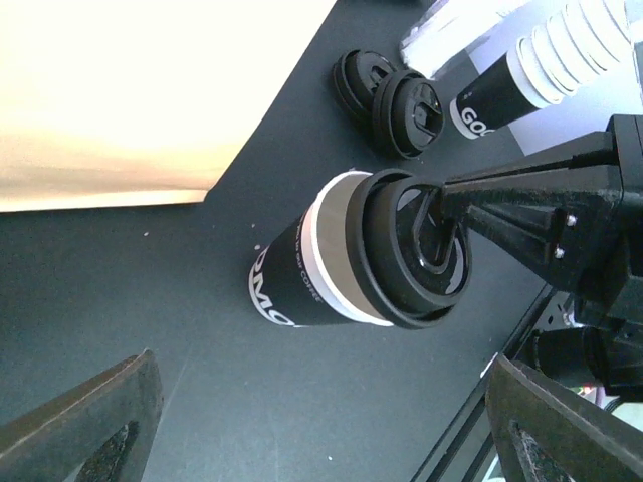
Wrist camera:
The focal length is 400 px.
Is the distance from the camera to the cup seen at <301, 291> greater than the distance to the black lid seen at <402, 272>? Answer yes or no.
Yes.

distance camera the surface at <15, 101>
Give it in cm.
14.2

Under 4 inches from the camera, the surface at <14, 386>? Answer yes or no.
No.

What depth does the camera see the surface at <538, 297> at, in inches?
20.1

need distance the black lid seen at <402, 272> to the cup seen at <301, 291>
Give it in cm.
6.2

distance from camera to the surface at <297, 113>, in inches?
14.4

